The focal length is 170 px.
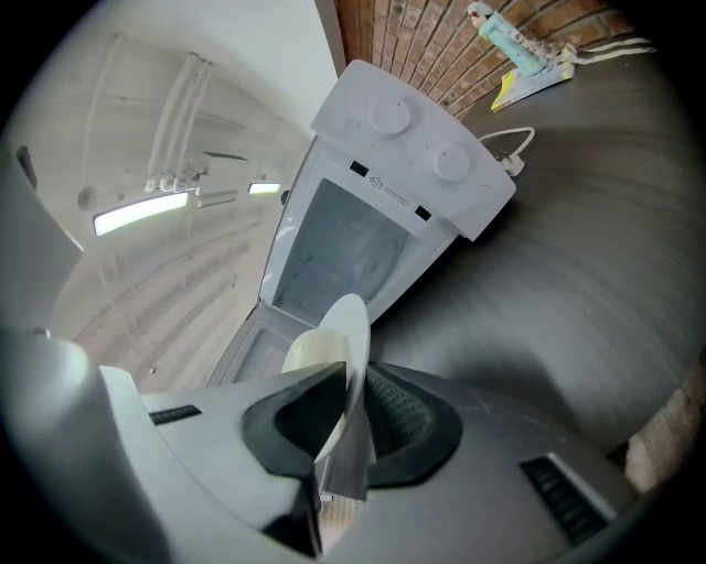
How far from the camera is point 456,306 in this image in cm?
19.4

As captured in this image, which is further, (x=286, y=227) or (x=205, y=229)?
(x=205, y=229)

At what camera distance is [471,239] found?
0.633 ft

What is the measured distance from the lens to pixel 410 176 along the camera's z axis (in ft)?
0.53

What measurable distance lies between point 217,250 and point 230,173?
221.3 centimetres

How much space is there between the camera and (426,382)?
0.236 feet

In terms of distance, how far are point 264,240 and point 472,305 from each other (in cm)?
521.0

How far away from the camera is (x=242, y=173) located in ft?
7.27

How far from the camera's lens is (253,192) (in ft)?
9.25

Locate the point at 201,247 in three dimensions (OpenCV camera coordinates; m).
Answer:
(-3.212, -0.688, 2.706)

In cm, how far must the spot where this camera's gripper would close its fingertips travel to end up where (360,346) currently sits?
1.3

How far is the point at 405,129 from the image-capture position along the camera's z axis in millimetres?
130

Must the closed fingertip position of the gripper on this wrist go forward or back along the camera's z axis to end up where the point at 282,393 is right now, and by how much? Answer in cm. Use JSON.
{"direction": "back", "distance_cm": 4.7}

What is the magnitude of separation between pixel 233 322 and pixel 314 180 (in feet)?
18.99

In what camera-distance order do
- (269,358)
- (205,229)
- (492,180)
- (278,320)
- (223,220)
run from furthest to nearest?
(223,220)
(205,229)
(278,320)
(269,358)
(492,180)

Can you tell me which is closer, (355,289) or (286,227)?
(286,227)

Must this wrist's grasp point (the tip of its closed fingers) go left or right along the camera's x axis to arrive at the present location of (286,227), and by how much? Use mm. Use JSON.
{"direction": "left", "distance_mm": 101}

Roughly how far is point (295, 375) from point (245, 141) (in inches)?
140.33

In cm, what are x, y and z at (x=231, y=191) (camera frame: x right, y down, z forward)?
(-205.2, -147.1, 217.7)

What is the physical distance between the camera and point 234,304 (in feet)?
14.62

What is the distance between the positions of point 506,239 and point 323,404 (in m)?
0.25

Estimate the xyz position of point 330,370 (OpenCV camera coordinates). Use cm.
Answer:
(-1.5, 5.3, 9.1)

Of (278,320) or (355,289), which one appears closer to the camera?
(278,320)

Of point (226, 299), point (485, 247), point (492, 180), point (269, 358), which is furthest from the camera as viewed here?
point (226, 299)

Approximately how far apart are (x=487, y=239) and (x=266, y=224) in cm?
516.5

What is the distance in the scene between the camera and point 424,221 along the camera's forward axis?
8.54 inches

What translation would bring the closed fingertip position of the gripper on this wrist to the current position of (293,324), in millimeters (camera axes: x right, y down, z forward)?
(-129, 44, 242)
